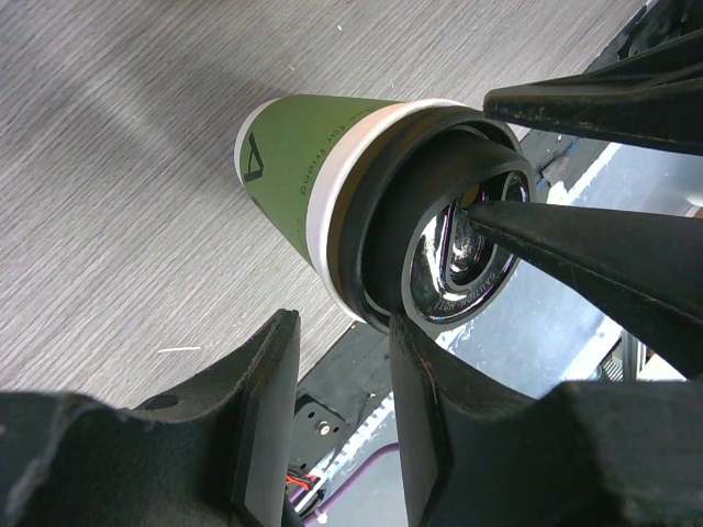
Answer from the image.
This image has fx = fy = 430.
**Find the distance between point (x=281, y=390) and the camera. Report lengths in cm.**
10.9 cm

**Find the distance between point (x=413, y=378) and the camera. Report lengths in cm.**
9.2 cm

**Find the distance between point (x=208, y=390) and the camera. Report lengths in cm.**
8.0 cm

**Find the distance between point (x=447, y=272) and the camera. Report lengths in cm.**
14.8 cm

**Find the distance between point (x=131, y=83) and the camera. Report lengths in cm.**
18.3 cm

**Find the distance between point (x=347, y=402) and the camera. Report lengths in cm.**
36.8 cm

